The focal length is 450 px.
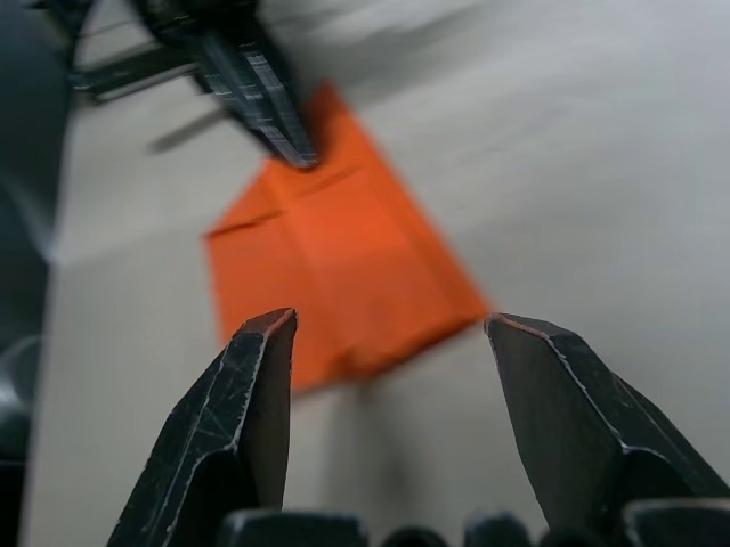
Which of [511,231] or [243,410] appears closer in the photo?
[243,410]

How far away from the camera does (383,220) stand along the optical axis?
5.53 inches

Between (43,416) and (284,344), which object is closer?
(284,344)

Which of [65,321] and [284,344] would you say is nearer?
[284,344]

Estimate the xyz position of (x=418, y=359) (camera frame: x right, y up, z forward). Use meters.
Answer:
(0.013, -0.022, 0.112)

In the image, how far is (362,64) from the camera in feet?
0.616

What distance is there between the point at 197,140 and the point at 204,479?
161mm

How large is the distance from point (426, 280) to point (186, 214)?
9.3 cm

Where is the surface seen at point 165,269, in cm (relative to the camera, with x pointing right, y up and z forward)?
(-6.6, 0.0, 14.8)

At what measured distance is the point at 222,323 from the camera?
0.130 metres

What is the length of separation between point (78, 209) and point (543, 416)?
0.185 m

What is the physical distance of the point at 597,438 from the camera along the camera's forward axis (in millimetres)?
63

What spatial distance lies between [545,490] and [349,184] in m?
0.108

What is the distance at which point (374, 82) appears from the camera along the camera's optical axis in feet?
0.584

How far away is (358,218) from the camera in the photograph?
14.3cm

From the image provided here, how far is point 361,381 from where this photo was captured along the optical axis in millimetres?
112

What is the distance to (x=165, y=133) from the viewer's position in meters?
0.195

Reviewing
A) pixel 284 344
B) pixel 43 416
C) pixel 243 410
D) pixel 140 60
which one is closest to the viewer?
pixel 243 410

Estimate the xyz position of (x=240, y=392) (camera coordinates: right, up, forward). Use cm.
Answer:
(-1.9, -1.8, 6.6)

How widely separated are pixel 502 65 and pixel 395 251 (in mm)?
86

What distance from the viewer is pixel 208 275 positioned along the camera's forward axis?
0.469 feet

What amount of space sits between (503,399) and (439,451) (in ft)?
0.060

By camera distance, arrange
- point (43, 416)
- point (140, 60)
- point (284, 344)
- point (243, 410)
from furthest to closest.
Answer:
point (140, 60) > point (43, 416) > point (284, 344) > point (243, 410)
